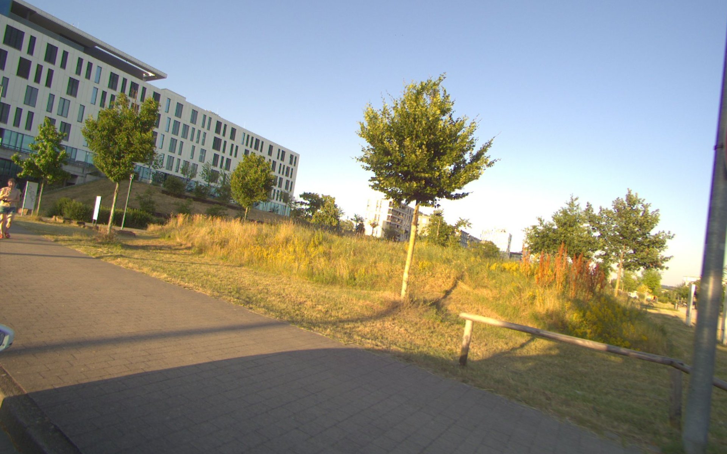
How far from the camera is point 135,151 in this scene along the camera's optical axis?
536 inches

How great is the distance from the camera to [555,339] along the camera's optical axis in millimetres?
8171

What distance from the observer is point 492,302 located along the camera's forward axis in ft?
32.1

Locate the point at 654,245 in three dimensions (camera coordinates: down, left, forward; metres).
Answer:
(0.46, -16.02, 20.68)

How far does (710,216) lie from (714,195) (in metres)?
0.18

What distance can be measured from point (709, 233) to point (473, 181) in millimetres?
5451

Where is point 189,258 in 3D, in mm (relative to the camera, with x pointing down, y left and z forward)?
(794, 6645, 14104)

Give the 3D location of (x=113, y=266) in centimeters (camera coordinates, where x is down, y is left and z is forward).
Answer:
(71, 638, 945)

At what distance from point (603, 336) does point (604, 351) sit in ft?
2.29

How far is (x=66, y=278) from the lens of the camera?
7.20m

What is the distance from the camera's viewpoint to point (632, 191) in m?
21.3

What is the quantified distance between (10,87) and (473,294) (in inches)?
2827

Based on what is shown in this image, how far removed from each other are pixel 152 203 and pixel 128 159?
102ft

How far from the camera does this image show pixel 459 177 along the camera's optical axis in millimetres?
8683

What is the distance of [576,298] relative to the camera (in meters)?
10.2

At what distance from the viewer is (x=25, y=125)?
180 feet

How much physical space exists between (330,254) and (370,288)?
442 cm

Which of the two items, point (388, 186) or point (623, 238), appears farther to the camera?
point (623, 238)

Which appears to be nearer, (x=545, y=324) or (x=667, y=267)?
(x=545, y=324)

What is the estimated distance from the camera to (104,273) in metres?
8.18

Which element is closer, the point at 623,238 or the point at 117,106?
the point at 117,106

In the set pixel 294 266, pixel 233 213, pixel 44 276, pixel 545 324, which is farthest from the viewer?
pixel 233 213

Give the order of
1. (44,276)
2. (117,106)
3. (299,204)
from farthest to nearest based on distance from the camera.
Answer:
1. (299,204)
2. (117,106)
3. (44,276)
